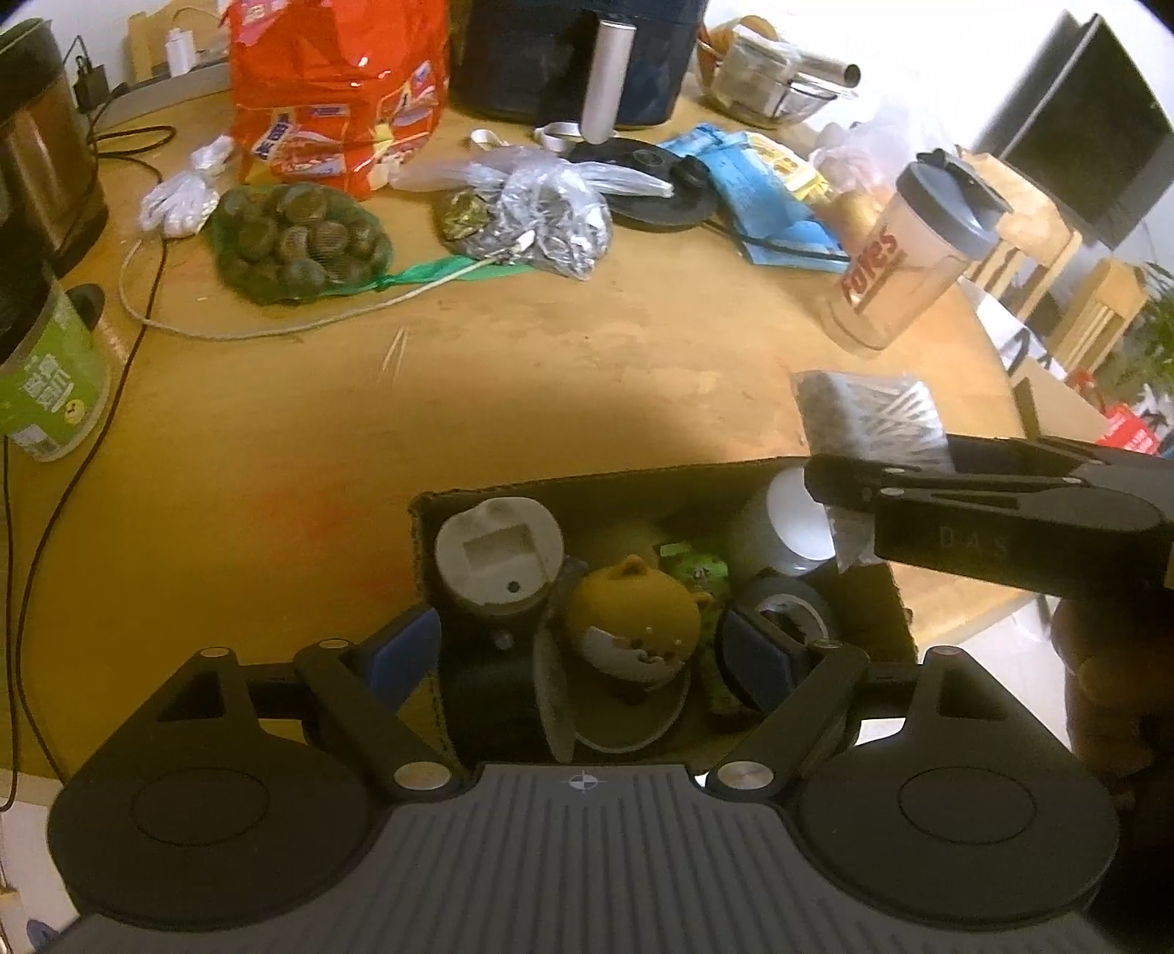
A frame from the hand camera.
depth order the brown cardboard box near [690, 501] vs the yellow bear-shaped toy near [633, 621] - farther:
The brown cardboard box.
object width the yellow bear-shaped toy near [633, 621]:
6 cm.
